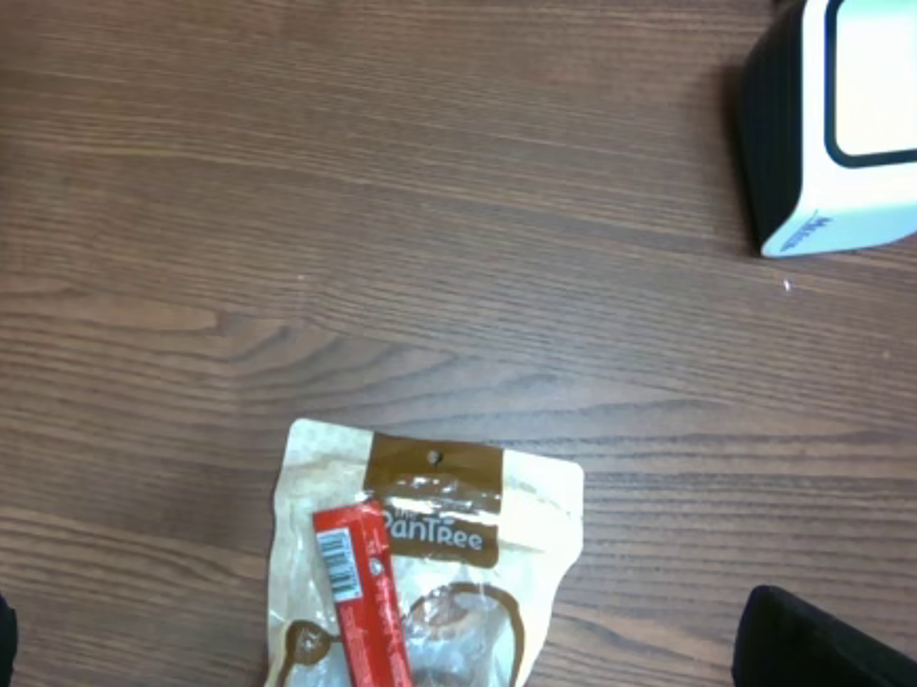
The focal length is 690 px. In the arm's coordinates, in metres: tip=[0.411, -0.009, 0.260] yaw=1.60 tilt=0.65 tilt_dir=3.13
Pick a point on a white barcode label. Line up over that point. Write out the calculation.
White barcode label: at (332, 540)
Where the gripper would land: (347, 551)
Error right in the image: about -0.007 m
Error up in the image: about 0.005 m
Image right, in the arm's axes = (cos(yaw), sin(yaw)) = (cos(1.60), sin(1.60)) = (-0.029, 1.000)
Image up, in the arm's axes = (-sin(yaw), cos(yaw)) = (-1.000, -0.029)
Move = error right * image right + error up * image up = -0.007 * (-0.029, 1.000) + 0.005 * (-1.000, -0.029) = (-0.005, -0.007) m
Goal = tip + move = (0.411, -0.009) + (-0.005, -0.007) = (0.406, -0.016) m
Length of the move = sqrt((-0.005)^2 + (-0.007)^2) = 0.009 m
Lined up before the move (within 0.02 m)? 0.009 < 0.02, so yes
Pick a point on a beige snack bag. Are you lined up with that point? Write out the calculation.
Beige snack bag: at (482, 504)
Where the gripper would land: (347, 551)
Error right in the image: about 0.068 m
Error up in the image: about 0.023 m
Image right, in the arm's axes = (cos(yaw), sin(yaw)) = (cos(1.60), sin(1.60)) = (-0.029, 1.000)
Image up, in the arm's axes = (-sin(yaw), cos(yaw)) = (-1.000, -0.029)
Move = error right * image right + error up * image up = 0.068 * (-0.029, 1.000) + 0.023 * (-1.000, -0.029) = (-0.025, 0.067) m
Goal = tip + move = (0.411, -0.009) + (-0.025, 0.067) = (0.386, 0.058) m
Length of the move = sqrt((-0.025)^2 + 0.067^2) = 0.072 m
Lined up (within 0.02 m)? 0.072 >= 0.02, so no
